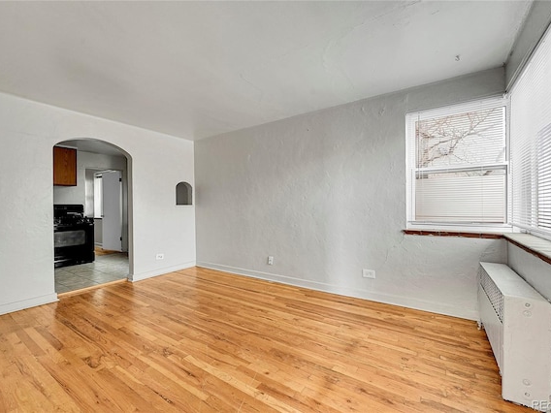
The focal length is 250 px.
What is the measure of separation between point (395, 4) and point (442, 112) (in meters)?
1.53

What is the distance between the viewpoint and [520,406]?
1.45 m

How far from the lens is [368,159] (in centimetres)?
310

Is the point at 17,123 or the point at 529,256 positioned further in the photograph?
the point at 17,123

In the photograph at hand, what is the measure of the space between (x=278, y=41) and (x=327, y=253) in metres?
2.52

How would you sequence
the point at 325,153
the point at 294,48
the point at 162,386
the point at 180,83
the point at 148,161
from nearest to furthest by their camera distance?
the point at 162,386
the point at 294,48
the point at 180,83
the point at 325,153
the point at 148,161

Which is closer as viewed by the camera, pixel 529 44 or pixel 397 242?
pixel 529 44

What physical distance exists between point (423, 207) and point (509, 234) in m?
0.78

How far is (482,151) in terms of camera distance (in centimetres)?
250

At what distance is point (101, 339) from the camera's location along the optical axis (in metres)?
2.32

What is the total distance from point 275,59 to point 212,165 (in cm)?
282

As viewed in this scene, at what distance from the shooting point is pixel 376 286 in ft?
10.0

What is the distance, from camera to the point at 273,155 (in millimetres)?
3982

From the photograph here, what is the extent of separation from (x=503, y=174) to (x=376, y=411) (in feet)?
8.05

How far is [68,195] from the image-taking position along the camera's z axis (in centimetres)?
599

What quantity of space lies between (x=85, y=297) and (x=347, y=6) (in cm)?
431

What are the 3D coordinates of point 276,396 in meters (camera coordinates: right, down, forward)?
(0.01, 1.19, 1.59)

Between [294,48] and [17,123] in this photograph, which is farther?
[17,123]

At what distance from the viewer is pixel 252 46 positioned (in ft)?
6.83

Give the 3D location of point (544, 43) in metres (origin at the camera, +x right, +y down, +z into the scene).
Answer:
(1.74, -1.06, 1.57)

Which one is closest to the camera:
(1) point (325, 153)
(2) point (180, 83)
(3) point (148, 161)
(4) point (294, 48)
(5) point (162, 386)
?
(5) point (162, 386)

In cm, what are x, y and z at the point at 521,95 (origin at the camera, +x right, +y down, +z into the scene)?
(211, -95, 210)

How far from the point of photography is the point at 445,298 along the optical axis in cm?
263
